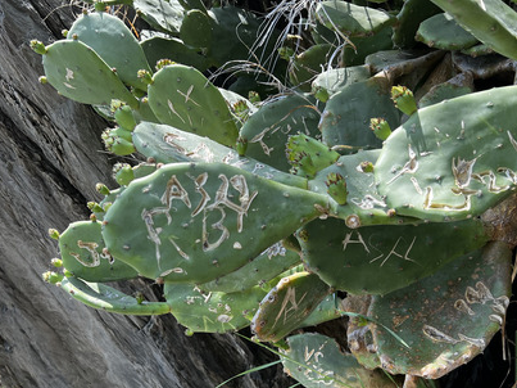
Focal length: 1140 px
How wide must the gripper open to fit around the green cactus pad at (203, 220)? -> 0.16 m
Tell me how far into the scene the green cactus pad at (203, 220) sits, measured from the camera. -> 1.57 m
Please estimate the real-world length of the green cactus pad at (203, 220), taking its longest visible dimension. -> 0.31 m
